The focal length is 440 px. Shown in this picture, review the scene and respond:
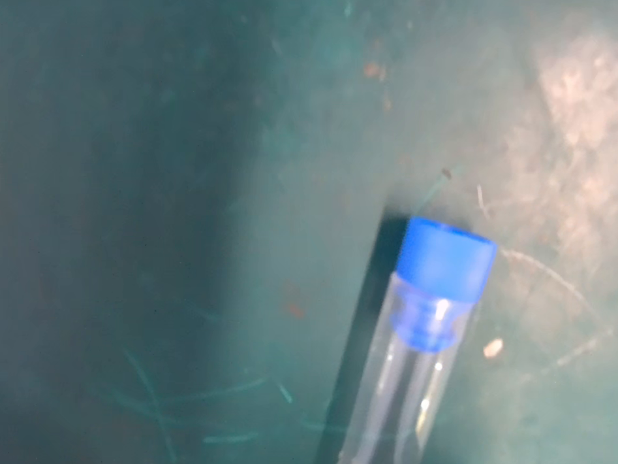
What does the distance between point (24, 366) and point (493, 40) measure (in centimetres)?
10.5

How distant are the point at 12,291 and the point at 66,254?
0.01m

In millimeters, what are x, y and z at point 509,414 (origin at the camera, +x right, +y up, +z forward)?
(42, -36, 85)

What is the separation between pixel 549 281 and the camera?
7.9 centimetres

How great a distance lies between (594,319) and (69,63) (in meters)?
0.11

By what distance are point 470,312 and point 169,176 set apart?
0.198 ft

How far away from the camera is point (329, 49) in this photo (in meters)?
0.08

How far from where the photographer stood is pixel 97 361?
0.308 feet

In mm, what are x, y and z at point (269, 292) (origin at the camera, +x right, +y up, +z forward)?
(-7, -11, 87)

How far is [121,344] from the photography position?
0.304 ft

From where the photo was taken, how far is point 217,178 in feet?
0.28

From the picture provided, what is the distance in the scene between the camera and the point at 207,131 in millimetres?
83

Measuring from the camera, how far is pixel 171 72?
8.2 cm

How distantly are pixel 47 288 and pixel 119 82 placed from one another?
39 millimetres

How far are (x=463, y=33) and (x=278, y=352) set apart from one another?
6.5 cm

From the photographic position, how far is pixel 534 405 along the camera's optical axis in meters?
0.08

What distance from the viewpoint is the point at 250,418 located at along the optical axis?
9.2cm

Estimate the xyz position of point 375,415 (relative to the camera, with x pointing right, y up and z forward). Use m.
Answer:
(0.014, -0.034, 0.085)
